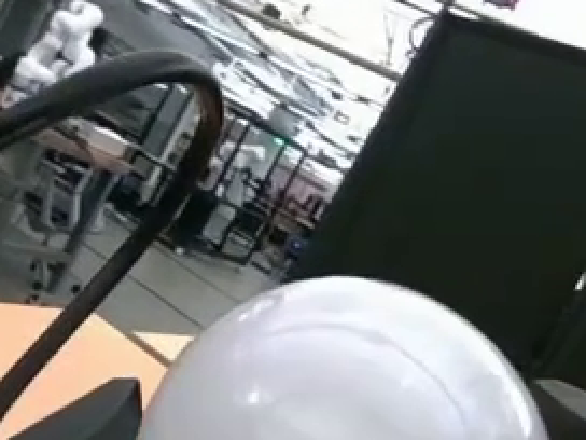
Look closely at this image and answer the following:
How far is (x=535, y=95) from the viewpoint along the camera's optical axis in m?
1.25

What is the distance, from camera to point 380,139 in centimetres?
137.5

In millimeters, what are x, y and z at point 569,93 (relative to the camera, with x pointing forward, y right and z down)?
(1223, 469, -211)

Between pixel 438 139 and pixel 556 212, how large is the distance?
0.853 ft

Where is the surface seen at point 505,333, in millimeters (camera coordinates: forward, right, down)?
(1151, 349, 189)

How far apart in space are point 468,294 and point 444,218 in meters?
0.15

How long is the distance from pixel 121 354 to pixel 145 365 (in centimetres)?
4.7

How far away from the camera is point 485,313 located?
1176 millimetres

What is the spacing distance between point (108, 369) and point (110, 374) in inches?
0.61

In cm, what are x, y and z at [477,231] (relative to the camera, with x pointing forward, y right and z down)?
(122.6, 31.8, 2.3)

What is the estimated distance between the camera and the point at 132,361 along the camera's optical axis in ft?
4.00

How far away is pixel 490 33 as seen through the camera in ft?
4.36

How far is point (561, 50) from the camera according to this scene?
1248 mm

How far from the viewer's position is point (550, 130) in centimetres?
122.0

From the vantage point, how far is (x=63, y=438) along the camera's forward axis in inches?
3.08

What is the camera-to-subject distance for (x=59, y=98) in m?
0.12
